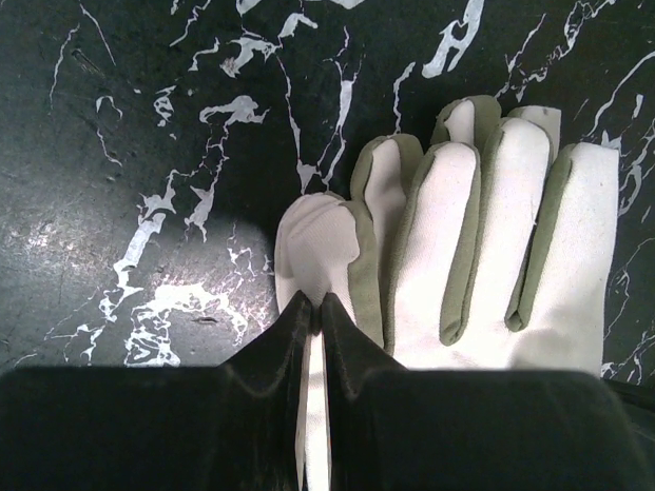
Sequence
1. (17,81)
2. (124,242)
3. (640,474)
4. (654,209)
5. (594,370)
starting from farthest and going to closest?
(654,209) > (594,370) > (124,242) > (17,81) > (640,474)

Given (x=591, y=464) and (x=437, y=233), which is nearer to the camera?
(x=591, y=464)

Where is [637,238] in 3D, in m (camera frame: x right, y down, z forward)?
(0.185, -0.004, 0.248)

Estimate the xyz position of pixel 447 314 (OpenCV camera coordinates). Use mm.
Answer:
(50, 29, 173)

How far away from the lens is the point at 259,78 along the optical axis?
0.475ft

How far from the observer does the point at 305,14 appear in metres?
0.141

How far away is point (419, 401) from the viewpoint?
1.27 inches

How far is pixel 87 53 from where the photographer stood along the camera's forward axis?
12.5cm

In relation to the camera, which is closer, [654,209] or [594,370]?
[594,370]

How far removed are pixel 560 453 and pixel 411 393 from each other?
0.037 ft

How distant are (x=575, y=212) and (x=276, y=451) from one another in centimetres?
15.0

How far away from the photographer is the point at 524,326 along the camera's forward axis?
7.32 inches

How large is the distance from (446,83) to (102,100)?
128 millimetres

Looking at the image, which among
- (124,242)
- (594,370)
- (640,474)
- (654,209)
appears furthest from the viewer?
(654,209)

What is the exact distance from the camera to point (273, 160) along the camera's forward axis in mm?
158

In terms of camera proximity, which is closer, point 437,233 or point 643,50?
point 437,233

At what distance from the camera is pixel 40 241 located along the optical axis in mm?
142

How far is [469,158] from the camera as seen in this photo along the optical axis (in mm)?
142

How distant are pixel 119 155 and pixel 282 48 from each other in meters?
0.067

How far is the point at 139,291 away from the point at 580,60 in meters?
0.213

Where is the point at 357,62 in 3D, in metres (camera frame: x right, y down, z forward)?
(0.011, -0.068, 0.154)

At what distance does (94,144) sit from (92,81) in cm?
2.0

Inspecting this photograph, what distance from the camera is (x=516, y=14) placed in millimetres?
167
